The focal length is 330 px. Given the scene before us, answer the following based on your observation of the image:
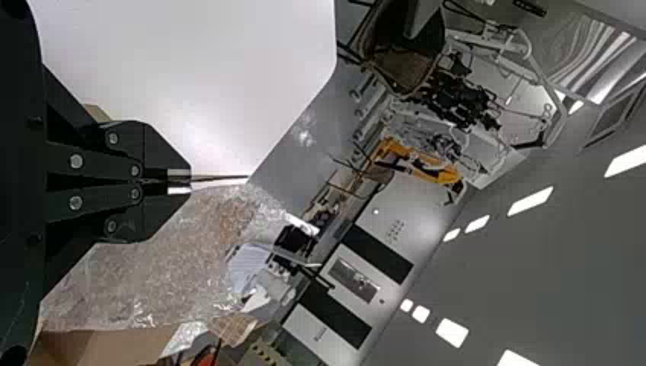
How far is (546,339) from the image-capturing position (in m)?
2.87

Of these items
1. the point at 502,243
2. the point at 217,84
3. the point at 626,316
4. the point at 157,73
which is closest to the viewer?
the point at 157,73

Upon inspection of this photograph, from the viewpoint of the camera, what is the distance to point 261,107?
54.4 centimetres

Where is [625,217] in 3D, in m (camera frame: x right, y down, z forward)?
(2.710, 0.319, 2.932)

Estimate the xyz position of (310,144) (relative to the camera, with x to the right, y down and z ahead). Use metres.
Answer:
(-0.137, -0.387, 3.396)

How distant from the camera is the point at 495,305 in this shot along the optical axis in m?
4.18

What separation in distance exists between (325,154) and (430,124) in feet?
6.34

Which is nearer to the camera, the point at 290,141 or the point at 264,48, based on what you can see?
the point at 264,48

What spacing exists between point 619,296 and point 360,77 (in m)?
2.83

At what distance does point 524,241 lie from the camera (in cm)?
459.1

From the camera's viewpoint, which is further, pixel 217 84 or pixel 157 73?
pixel 217 84

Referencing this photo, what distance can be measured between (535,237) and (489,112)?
230.4 cm

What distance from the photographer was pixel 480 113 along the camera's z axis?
9.045 feet

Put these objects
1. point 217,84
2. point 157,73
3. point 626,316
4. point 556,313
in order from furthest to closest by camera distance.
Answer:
point 556,313 > point 626,316 > point 217,84 > point 157,73

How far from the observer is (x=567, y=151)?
16.924 feet

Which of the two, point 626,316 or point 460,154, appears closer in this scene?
point 626,316

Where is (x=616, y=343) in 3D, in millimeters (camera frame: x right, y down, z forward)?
(1963, 1088, 2196)

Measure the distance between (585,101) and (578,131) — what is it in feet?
4.18

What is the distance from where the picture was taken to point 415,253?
361.81 inches

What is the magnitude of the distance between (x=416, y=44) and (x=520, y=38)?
5.465ft

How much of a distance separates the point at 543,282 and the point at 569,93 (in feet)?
8.01

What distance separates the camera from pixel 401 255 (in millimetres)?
9195

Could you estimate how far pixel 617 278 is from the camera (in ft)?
8.39
